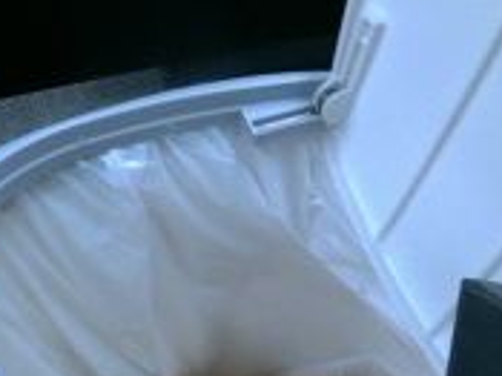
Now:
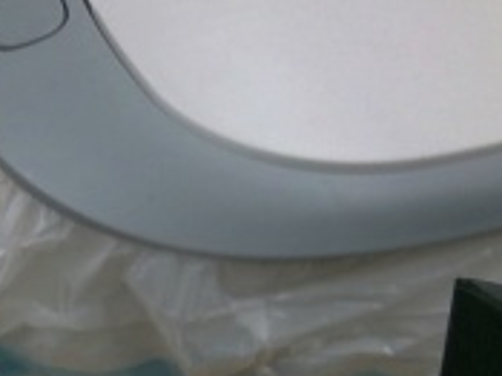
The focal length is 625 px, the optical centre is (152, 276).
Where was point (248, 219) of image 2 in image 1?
out of view
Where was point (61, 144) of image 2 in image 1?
out of view
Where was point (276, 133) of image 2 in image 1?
out of view
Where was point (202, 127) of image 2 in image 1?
out of view
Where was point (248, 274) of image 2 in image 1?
out of view
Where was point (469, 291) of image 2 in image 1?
on the gripper
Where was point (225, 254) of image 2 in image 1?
out of view
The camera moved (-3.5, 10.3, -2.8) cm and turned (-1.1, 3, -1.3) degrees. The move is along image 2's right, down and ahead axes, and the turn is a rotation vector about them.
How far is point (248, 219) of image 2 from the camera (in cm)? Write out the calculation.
In image 1: out of view, so can't triangulate
Depth by eye ~ 11.9 cm
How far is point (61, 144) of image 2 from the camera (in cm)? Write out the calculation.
In image 1: out of view, so can't triangulate
Depth by eye ~ 13.0 cm
